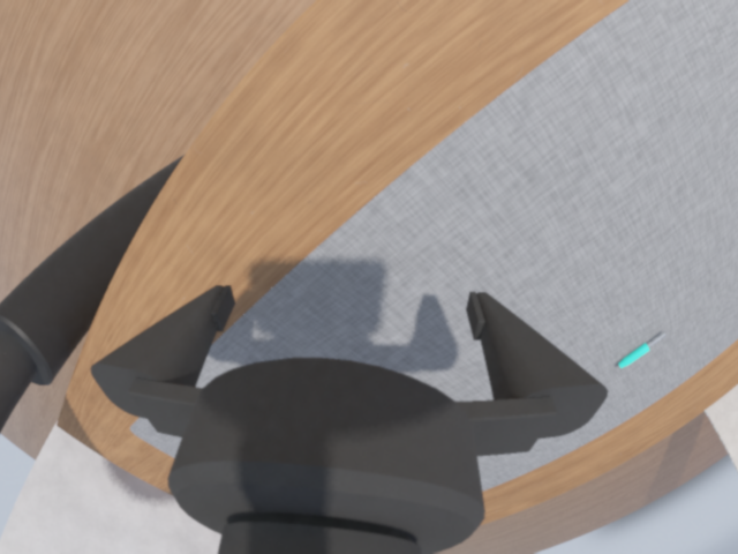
farther of the spot at [720, 69] and the plug located at [640, 351]: The plug located at [640, 351]
dist the spot at [418, 95] to the spot at [408, 184]: 4 cm
range to the spot at [418, 95]: 14 cm
the spot at [408, 282] depth: 19 cm
which farther the spot at [135, 73] vs the spot at [119, 342]: The spot at [135, 73]
the spot at [451, 122] distance to camera: 15 cm
depth reading for the spot at [408, 184]: 16 cm
